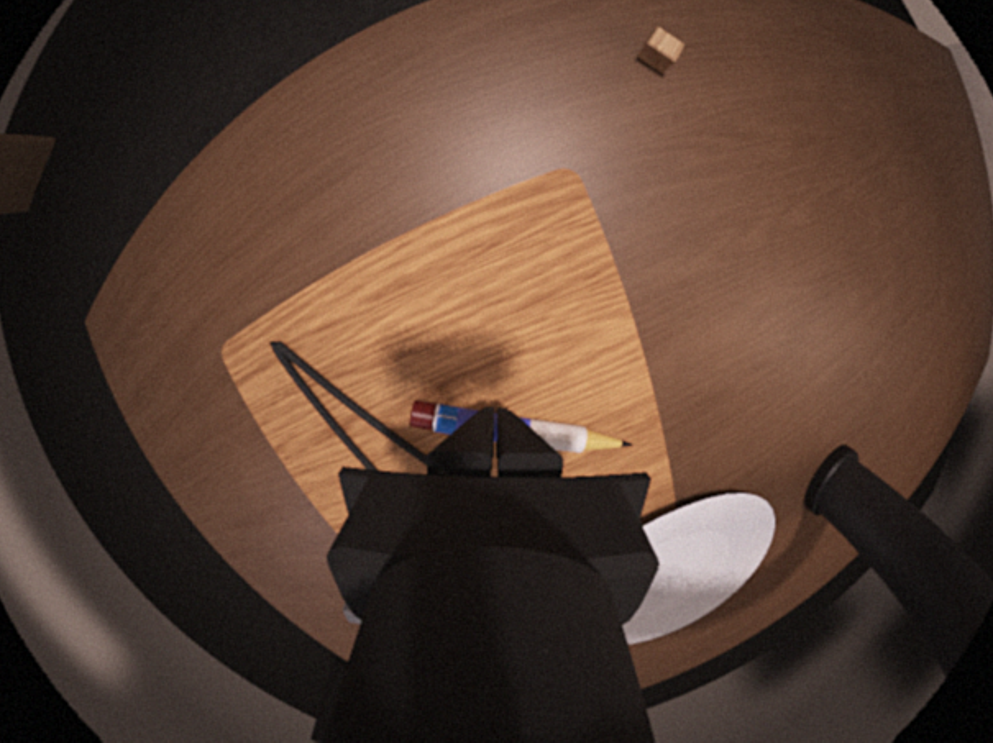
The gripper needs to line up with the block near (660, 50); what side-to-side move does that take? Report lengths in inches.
That's 3.9 inches right.

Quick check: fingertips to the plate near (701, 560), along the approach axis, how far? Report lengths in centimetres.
Looks like 4.3 centimetres.

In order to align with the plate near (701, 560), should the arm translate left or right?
From what I can see, right.

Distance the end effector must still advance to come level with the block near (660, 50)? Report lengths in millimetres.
The block near (660, 50): 14 millimetres.

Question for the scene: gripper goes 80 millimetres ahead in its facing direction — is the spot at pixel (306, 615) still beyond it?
no

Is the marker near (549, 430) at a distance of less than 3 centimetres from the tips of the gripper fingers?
no

